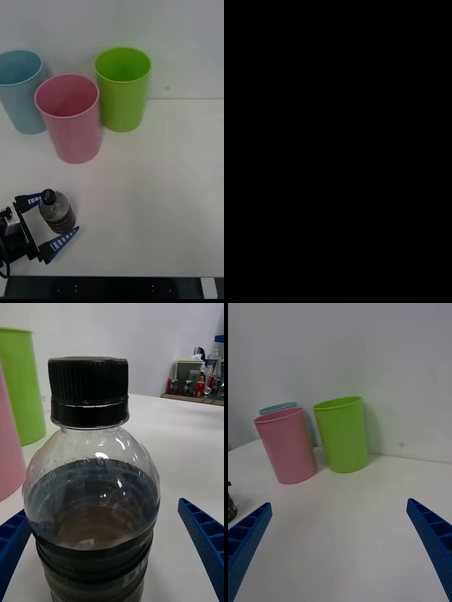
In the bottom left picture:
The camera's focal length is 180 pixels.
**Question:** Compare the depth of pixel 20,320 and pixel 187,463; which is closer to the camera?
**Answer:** Pixel 187,463

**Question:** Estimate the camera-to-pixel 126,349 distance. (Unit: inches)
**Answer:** 35.6 in

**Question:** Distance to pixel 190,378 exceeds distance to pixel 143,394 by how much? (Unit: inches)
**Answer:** 9.3 in

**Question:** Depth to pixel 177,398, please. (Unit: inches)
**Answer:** 56.9 in

